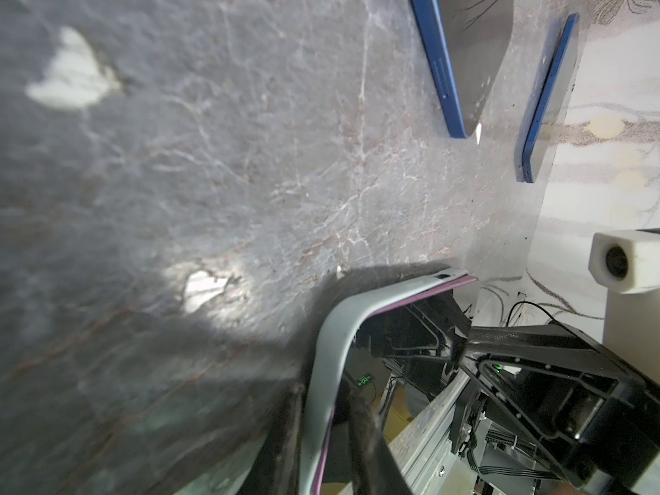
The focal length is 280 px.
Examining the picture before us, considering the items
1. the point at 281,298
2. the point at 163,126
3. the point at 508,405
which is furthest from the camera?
the point at 508,405

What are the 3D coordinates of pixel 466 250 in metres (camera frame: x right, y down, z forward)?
(0.102, 0.002, 0.212)

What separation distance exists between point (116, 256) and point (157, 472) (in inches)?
1.99

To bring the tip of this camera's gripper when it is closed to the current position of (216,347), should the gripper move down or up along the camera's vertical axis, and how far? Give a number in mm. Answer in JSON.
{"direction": "up", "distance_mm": 26}

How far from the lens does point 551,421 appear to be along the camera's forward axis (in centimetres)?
16.5

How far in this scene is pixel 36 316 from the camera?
0.042 m

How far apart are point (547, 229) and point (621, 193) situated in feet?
0.381

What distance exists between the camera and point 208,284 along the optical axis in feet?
0.207

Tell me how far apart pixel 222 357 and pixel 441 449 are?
32.4cm

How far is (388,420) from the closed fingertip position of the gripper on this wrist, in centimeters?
5.3

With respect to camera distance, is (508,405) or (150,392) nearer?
(150,392)

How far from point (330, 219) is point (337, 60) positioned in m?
0.042

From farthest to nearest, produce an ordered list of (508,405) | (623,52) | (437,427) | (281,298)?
(623,52), (437,427), (508,405), (281,298)

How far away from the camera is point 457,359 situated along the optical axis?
7.00 inches

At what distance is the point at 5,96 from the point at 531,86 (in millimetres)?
325

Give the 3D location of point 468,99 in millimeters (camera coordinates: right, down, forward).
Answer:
(64, -65, 131)

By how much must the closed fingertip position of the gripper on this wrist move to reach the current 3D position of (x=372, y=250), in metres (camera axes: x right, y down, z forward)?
(0.021, -0.049, 0.019)

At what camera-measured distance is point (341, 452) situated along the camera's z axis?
0.293ft

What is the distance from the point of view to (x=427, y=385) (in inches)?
6.11

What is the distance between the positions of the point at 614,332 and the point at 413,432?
0.147 metres

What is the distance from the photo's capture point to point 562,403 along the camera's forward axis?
16.5 cm

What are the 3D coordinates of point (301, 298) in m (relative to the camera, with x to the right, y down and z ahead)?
(-0.009, 0.015, 0.088)

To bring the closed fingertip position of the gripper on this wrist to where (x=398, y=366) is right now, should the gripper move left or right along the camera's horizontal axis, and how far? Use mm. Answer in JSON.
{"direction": "right", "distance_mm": 35}

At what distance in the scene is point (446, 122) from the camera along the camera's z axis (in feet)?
0.446

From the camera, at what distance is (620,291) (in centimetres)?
17.1

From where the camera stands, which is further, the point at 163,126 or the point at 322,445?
the point at 322,445
